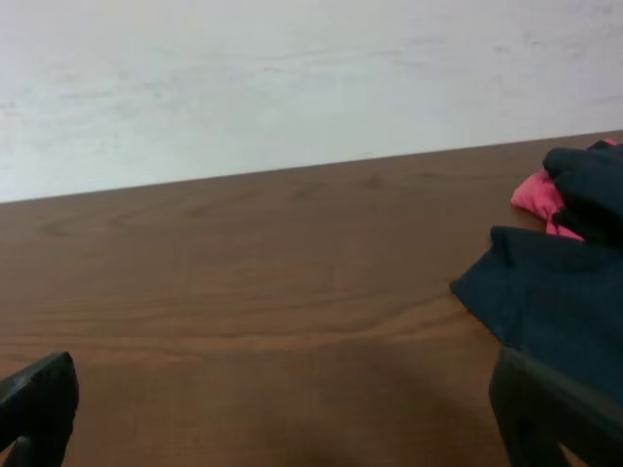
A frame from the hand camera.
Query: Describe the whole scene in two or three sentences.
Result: A brown wood-grain surface stretches across the view, with a pale, plain area beyond its far edge. Dark navy cloth lies at the right side, with some pinkish-red cloth showing near the top of it. Two dark gripper fingers reach in from the lower left and lower right.
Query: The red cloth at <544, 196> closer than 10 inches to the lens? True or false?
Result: false
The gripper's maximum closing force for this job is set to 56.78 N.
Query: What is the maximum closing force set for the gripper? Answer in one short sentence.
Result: The maximum closing force is 56.78 N.
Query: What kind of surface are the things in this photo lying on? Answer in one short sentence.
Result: They are lying on a brown wood-grain surface.
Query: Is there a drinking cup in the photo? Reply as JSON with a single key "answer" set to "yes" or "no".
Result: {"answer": "no"}
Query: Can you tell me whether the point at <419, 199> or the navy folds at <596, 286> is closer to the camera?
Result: the navy folds at <596, 286>
